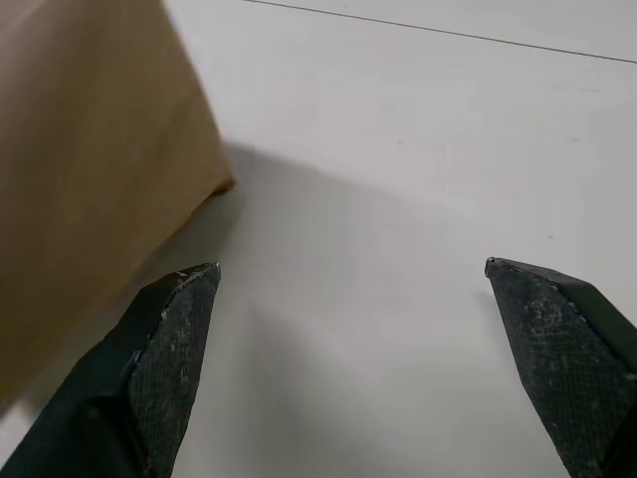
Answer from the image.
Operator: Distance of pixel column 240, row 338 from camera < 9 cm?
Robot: Nope
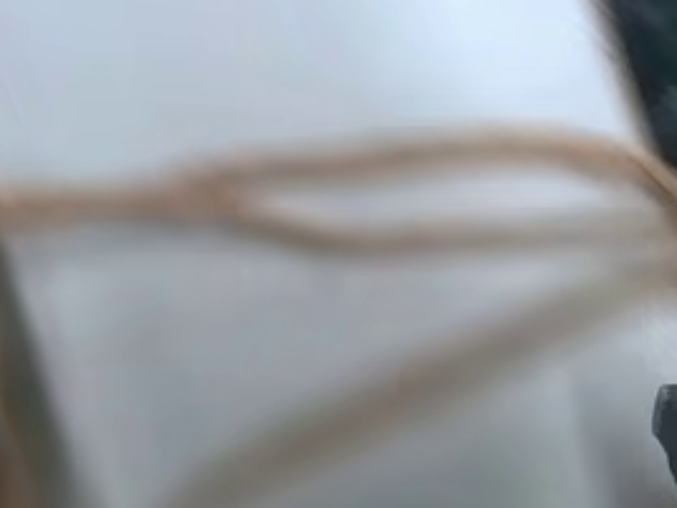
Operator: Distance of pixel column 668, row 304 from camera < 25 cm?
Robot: Yep
